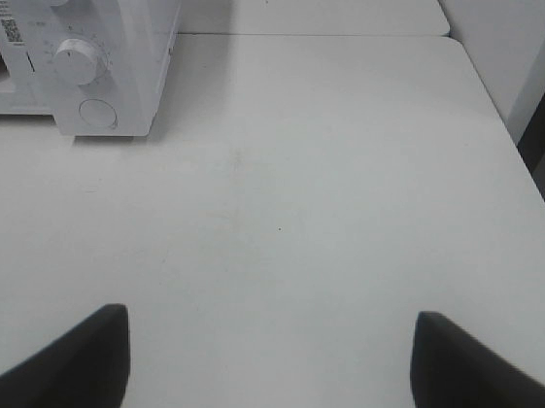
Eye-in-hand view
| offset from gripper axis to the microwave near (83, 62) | left 16.1 centimeters and up 4.4 centimeters |
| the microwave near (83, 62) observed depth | 42.6 centimeters |
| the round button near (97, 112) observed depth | 48.2 centimeters |
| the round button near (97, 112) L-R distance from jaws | left 16.8 centimeters |
